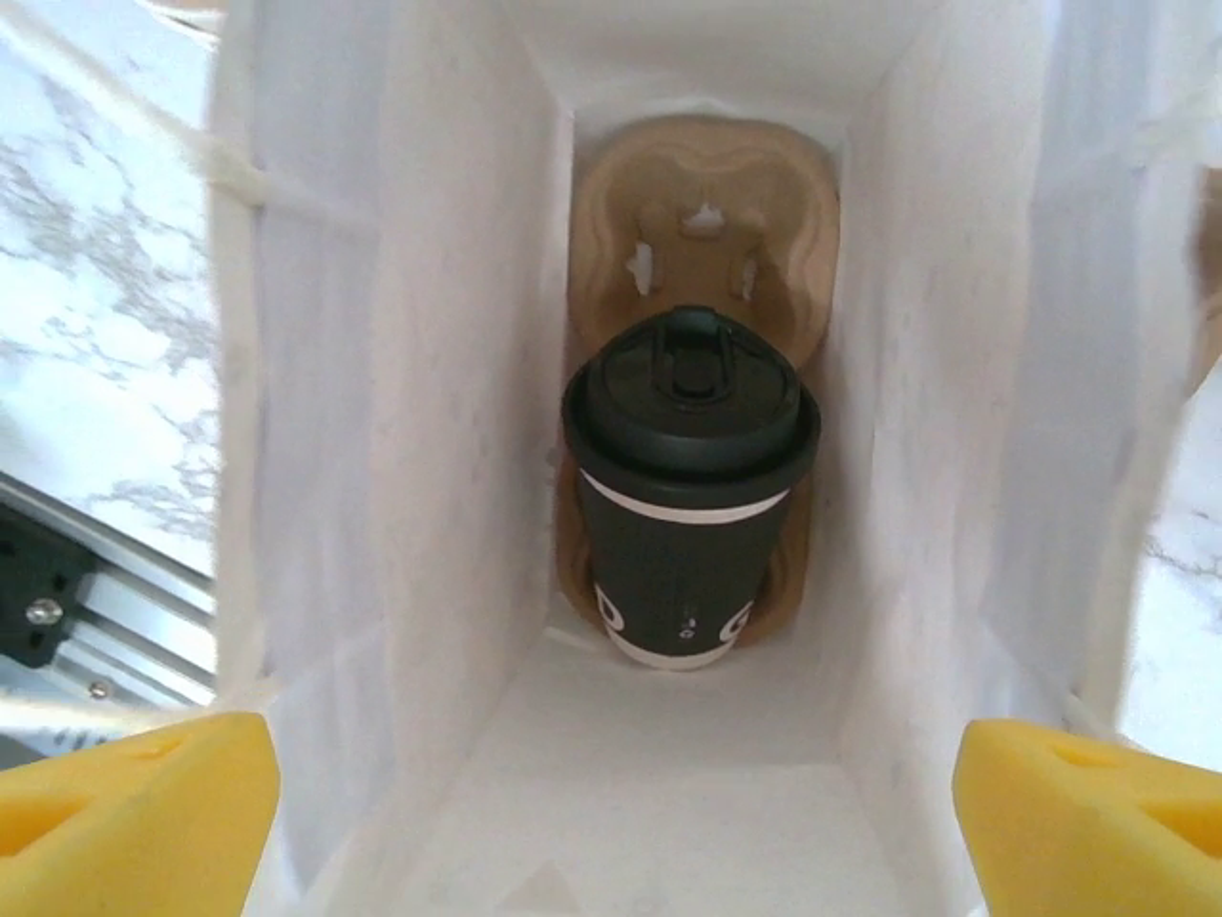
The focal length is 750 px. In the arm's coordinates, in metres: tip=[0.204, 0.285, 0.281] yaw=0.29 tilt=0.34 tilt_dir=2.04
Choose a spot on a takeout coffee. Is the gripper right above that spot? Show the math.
Takeout coffee: pixel (678, 554)
Going straight down, the gripper lands at: (647, 534)
Gap right in the picture ≈ 0.010 m
Gap up in the picture ≈ -0.008 m
Picture right, in the arm's axes = (cos(yaw), sin(yaw)) = (cos(0.29), sin(0.29)) = (0.958, 0.286)
Picture up, in the arm's axes = (-sin(yaw), cos(yaw)) = (-0.286, 0.958)
Move = gap right · picture right + gap up · picture up = 0.010 · (0.958, 0.286) + (-0.008) · (-0.286, 0.958) = (0.012, -0.005) m
Goal = tip + move = (0.204, 0.285) + (0.012, -0.005) = (0.216, 0.280) m
Distance to move = √(0.012² + (-0.005)²) = 0.013 m
Lined up (within 0.02 m)? 0.013 < 0.02, so yes
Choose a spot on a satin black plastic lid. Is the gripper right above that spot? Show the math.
Satin black plastic lid: pixel (688, 411)
Going straight down, the gripper lands at: (647, 534)
Gap right in the picture ≈ 0.013 m
Gap up in the picture ≈ 0.040 m
Picture right, in the arm's axes = (cos(yaw), sin(yaw)) = (cos(0.29), sin(0.29)) = (0.958, 0.286)
Picture up, in the arm's axes = (-sin(yaw), cos(yaw)) = (-0.286, 0.958)
Move = gap right · picture right + gap up · picture up = 0.013 · (0.958, 0.286) + 0.040 · (-0.286, 0.958) = (0.001, 0.042) m
Goal = tip + move = (0.204, 0.285) + (0.001, 0.042) = (0.205, 0.327) m
Distance to move = √(0.001² + 0.042²) = 0.042 m
Lined up (within 0.02 m)? 0.042 ≥ 0.02, so no
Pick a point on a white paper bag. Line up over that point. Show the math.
White paper bag: pixel (382, 383)
Going straight down, the gripper lands at: (647, 534)
Gap right in the picture ≈ -0.052 m
Gap up in the picture ≈ 0.047 m
Picture right, in the arm's axes = (cos(yaw), sin(yaw)) = (cos(0.29), sin(0.29)) = (0.958, 0.286)
Picture up, in the arm's axes = (-sin(yaw), cos(yaw)) = (-0.286, 0.958)
Move = gap right · picture right + gap up · picture up = -0.052 · (0.958, 0.286) + 0.047 · (-0.286, 0.958) = (-0.063, 0.030) m
Goal = tip + move = (0.204, 0.285) + (-0.063, 0.030) = (0.141, 0.315) m
Distance to move = √((-0.063)² + 0.030²) = 0.070 m
Lined up to begin with (within 0.02 m)? 0.070 ≥ 0.02, so no
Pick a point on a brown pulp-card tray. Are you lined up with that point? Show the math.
Brown pulp-card tray: pixel (707, 211)
Going straight down, the gripper lands at: (647, 534)
Gap right in the picture ≈ 0.023 m
Gap up in the picture ≈ 0.123 m
Picture right, in the arm's axes = (cos(yaw), sin(yaw)) = (cos(0.29), sin(0.29)) = (0.958, 0.286)
Picture up, in the arm's axes = (-sin(yaw), cos(yaw)) = (-0.286, 0.958)
Move = gap right · picture right + gap up · picture up = 0.023 · (0.958, 0.286) + 0.123 · (-0.286, 0.958) = (-0.013, 0.124) m
Goal = tip + move = (0.204, 0.285) + (-0.013, 0.124) = (0.191, 0.409) m
Distance to move = √((-0.013)² + 0.124²) = 0.125 m
Lined up (within 0.02 m)? 0.125 ≥ 0.02, so no
